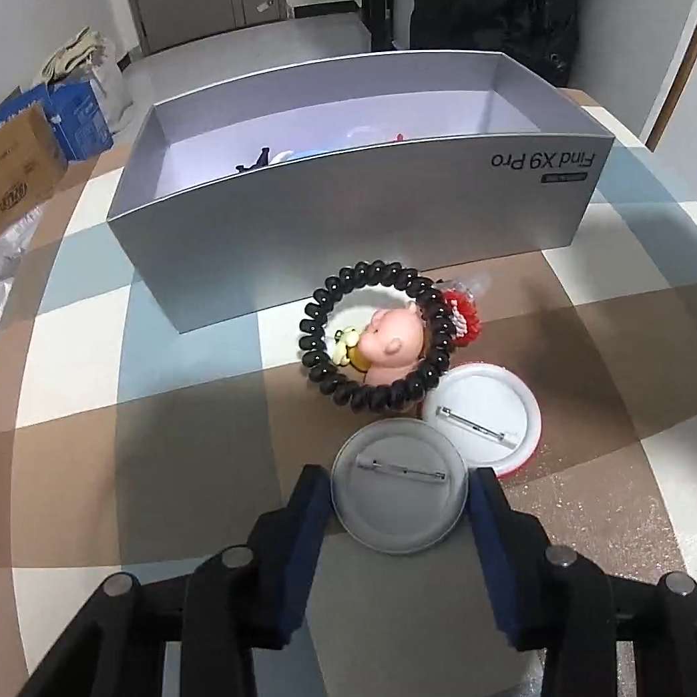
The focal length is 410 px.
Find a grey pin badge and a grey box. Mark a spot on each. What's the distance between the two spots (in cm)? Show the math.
Grey pin badge: pixel (399, 485), depth ≈ 12.0 cm
Grey box: pixel (344, 218), depth ≈ 12.9 cm
Difference in the image plane ≈ 8.7 cm
Depth difference = 12.9 - 12.0 = 0.9 cm
Straight-line distance = sqrt(difference in the image plane^2 + depth difference^2) = sqrt(8.7^2 + 0.9^2) = 8.7 cm
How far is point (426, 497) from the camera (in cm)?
11.9
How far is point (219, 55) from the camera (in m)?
1.31
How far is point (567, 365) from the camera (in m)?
0.15
